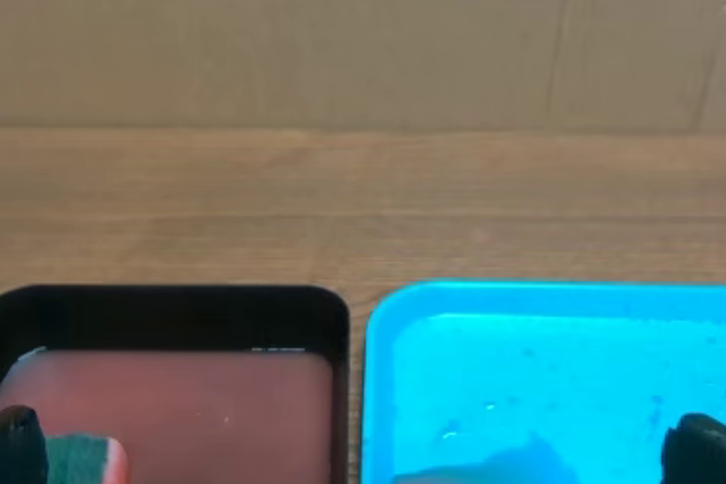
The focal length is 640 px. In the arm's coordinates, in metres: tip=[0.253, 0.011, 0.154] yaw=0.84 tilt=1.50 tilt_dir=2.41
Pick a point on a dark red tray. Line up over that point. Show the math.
Dark red tray: at (187, 412)
Where the gripper would land: below the image
Offset right in the image ~ -0.080 m
Offset up in the image ~ 0.152 m
Image right, in the arm's axes = (cos(yaw), sin(yaw)) = (cos(0.84), sin(0.84)) = (0.667, 0.745)
Image up, in the arm's axes = (-sin(yaw), cos(yaw)) = (-0.745, 0.667)
Move = offset right * image right + offset up * image up = -0.080 * (0.667, 0.745) + 0.152 * (-0.745, 0.667) = (-0.167, 0.042) m
New position = tip + move = (0.253, 0.011) + (-0.167, 0.042) = (0.086, 0.053) m
Length of the move = sqrt((-0.167)**2 + 0.042**2) = 0.172 m
Already lined up (within 0.02 m)? 0.172 >= 0.02, so no
